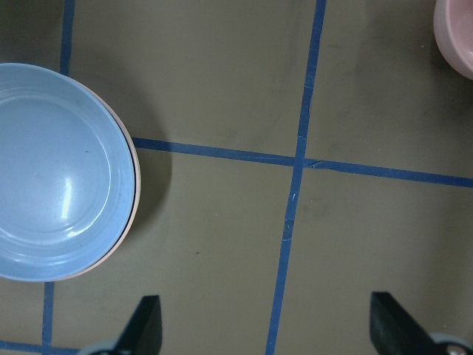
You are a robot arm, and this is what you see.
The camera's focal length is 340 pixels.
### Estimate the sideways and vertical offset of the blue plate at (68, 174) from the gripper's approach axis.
Left by 184 millimetres and up by 44 millimetres.

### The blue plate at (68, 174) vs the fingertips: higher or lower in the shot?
Higher.

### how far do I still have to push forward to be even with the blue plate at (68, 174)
190 millimetres.

